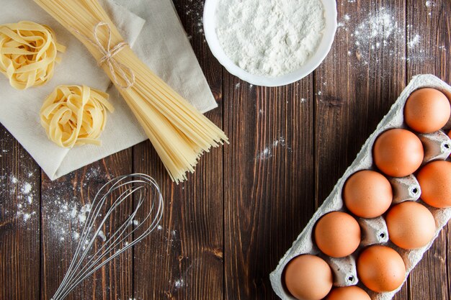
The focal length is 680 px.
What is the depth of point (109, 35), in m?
0.612
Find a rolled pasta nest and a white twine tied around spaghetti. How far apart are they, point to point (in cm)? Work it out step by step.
Rolled pasta nest: pixel (75, 115), depth ≈ 61.7 cm
White twine tied around spaghetti: pixel (111, 56), depth ≈ 62.1 cm
Offset in the image plane ≈ 6.2 cm
Depth offset = 62.1 - 61.7 = 0.4 cm
Total distance = sqrt(offset in the image plane^2 + depth offset^2) = sqrt(6.2^2 + 0.4^2) = 6.2 cm
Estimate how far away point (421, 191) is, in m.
0.621
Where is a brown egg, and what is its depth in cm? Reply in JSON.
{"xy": [398, 152], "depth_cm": 60.7}
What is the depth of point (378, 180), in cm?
60.9
